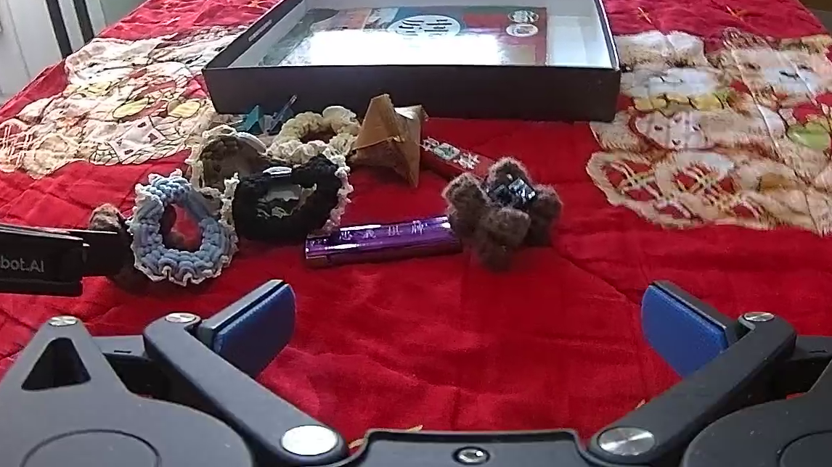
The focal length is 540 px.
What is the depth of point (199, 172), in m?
0.275
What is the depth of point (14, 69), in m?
2.081
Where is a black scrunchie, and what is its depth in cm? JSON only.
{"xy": [266, 221], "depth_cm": 27.2}
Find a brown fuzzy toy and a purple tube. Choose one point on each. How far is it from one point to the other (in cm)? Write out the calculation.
Brown fuzzy toy: at (496, 215), depth: about 25.2 cm
Purple tube: at (411, 238), depth: about 27.2 cm
Difference in the image plane: about 4.5 cm
Depth difference = 27.2 - 25.2 = 2.0 cm
Distance = sqrt(difference in the image plane^2 + depth difference^2) = sqrt(4.5^2 + 2.0^2) = 4.9 cm
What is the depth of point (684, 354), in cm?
10.0
